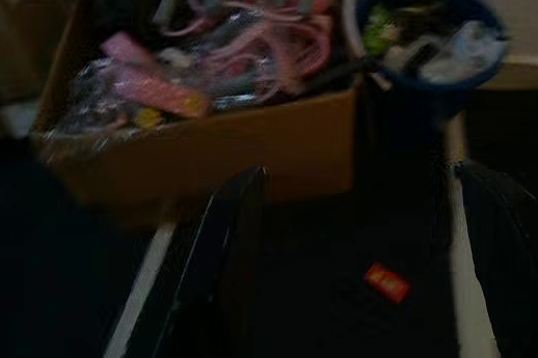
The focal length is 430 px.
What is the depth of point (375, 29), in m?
0.842
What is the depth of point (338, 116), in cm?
74.8
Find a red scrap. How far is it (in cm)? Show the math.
Location: (387, 281)
Opposite edges: (370, 269), (405, 295)
Span in the image = √((405 − 370)² + (295 − 269)²) = 44 px
Real span ≈ 8.4 cm
Depth = focal length × real span ÷ span in the image = 430 × 8.4 ÷ 44 = 82.1 cm
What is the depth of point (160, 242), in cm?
90.7
